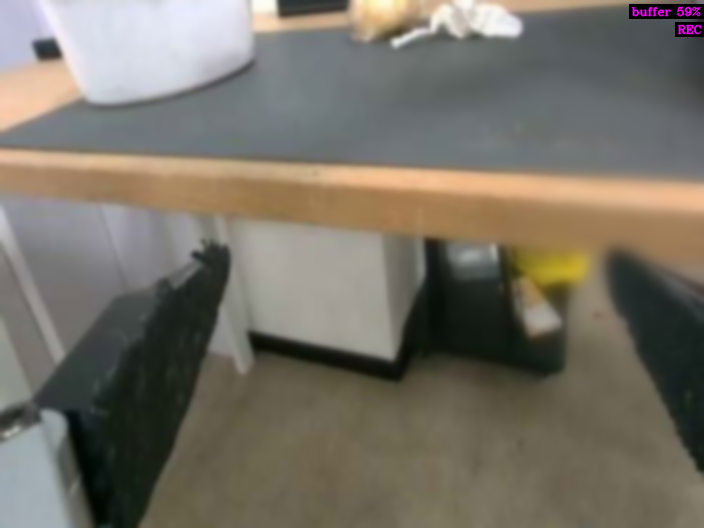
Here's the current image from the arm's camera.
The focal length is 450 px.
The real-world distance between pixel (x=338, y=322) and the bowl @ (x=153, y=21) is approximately 1.028 metres.
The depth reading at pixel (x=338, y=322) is 1.404 metres.
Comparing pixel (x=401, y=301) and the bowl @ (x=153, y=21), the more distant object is pixel (x=401, y=301).
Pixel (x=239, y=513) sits 1.142 metres from the camera.
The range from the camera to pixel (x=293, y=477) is 1.187 metres.
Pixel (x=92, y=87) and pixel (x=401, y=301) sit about 1.020 metres from each other.
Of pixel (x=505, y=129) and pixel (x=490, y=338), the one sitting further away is pixel (x=490, y=338).
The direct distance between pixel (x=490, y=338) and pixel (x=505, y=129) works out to 1.137 metres.
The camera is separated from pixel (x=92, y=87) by 0.477 metres.
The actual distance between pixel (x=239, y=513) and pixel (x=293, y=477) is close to 0.143 metres.
